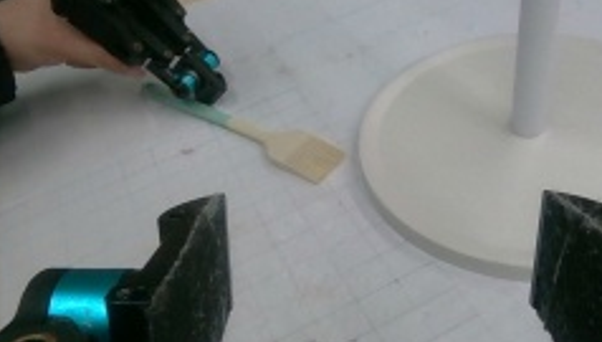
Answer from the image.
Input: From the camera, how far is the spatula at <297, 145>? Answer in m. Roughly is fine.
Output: 0.38
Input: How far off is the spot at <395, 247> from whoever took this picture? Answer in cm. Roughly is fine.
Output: 30
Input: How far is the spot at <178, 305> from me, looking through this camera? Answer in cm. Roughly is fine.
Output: 8
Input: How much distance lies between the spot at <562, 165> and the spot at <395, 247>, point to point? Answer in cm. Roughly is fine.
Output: 10
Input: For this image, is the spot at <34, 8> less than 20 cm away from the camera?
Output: No
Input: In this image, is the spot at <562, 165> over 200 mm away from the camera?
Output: Yes
